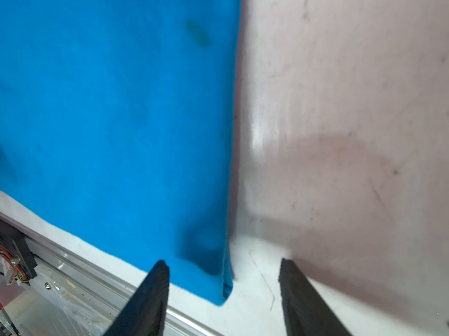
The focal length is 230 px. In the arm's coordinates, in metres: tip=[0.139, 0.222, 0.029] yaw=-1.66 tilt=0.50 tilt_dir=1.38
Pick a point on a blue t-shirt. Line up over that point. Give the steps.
Blue t-shirt: at (86, 82)
Spot straight below the gripper: (237, 241)
Error right in the picture ≈ -0.059 m
Error up in the picture ≈ 0.069 m
Picture right, in the arm's axes = (cos(yaw), sin(yaw)) = (cos(-1.66), sin(-1.66)) = (-0.089, -0.996)
Picture up, in the arm's axes = (-sin(yaw), cos(yaw)) = (0.996, -0.089)
Move = error right × picture right + error up × picture up = -0.059 × (-0.089, -0.996) + 0.069 × (0.996, -0.089) = (0.074, 0.053) m
Target = tip + move = (0.139, 0.222) + (0.074, 0.053) = (0.213, 0.275) m
Distance to move = √(0.074² + 0.053²) = 0.091 m
Lined up before moving (within 0.02 m)? 0.091 ≥ 0.02, so no
